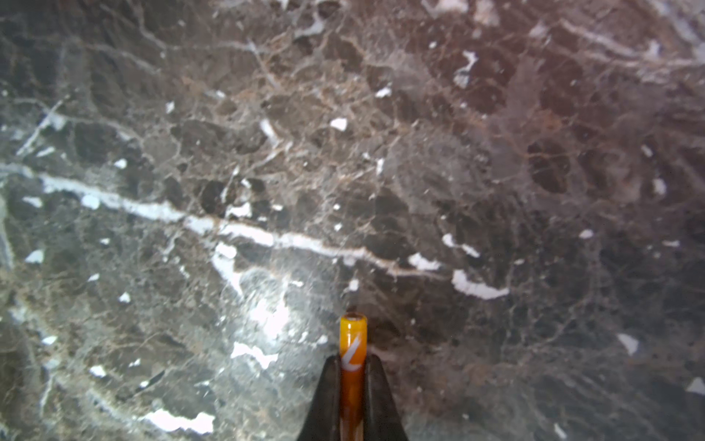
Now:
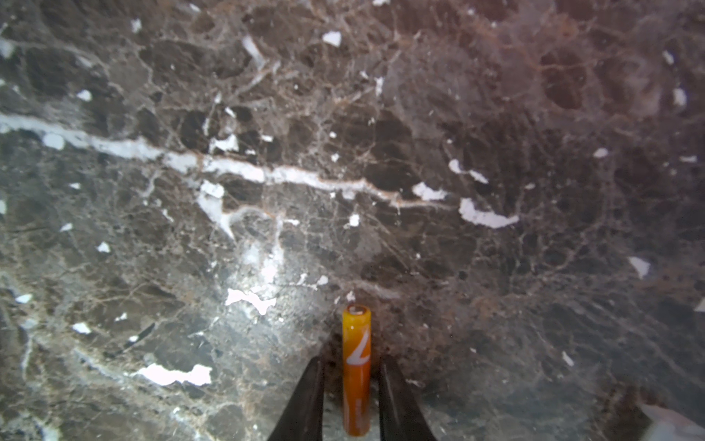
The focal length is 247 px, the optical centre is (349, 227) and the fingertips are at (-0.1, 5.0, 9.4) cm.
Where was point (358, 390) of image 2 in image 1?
out of view
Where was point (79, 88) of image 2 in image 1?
[117, 157]
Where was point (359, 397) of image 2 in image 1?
out of view
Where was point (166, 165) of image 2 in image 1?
[186, 227]
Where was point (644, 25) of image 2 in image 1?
[623, 122]
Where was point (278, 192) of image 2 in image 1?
[285, 256]
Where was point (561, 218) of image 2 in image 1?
[549, 292]
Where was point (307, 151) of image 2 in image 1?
[313, 220]
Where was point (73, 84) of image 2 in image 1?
[112, 154]
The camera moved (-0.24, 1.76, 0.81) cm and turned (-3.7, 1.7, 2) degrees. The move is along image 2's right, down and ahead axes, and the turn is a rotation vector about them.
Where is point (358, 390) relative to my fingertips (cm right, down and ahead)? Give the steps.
In image 1: out of view, so can't triangulate
Depth ≈ 9.0 cm
Right of the camera ≈ 0.3 cm
Down from the camera ≈ 5.5 cm
Offset = (right, down, depth) - fingertips = (0.3, 5.5, 9.0) - (-0.1, 5.0, 9.4) = (0.4, 0.5, -0.4) cm
Between the fingers? yes
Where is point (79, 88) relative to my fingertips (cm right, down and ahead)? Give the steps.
In image 1: (117, 157)
Lens distortion: small
Corrected for the turn = (117, 157) rotated by (3.7, -1.7, -2) degrees = (95, 146)
Parallax in y = 146 - 88 = 58 px
Pixels from centre = 146 - 227 = -81 px
Depth = (focal length × move down - pixels from centre × move ahead) / parallax = (247 × 1.76 - (-81) × 0.81) / 58 = (434.72 - (-65.61)) / 58 = 500.33 / 58 = 8.6 cm
Right of the camera ≈ -9.4 cm
Down from the camera ≈ -4.6 cm
Offset = (right, down, depth) - fingertips = (-9.4, -4.6, 8.6) - (-0.1, 5.0, 9.4) = (-9.3, -9.6, -0.8) cm
Between the fingers? no
